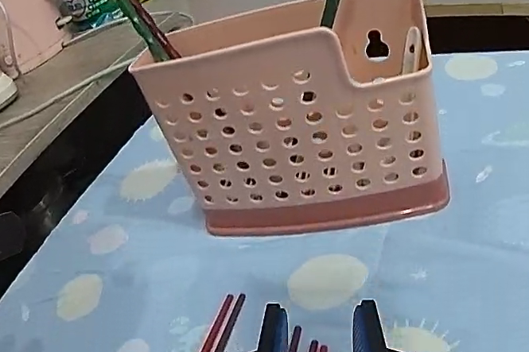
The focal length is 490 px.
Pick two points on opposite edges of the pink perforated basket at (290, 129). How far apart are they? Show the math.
Physical span ~ 15.7 cm
Edges: (270, 7), (315, 229)
Span in pixels = sqrt((315 - 270)**2 + (229 - 7)**2) = 227 px
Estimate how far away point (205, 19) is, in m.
0.681
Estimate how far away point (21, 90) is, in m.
0.596
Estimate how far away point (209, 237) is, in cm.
37.3
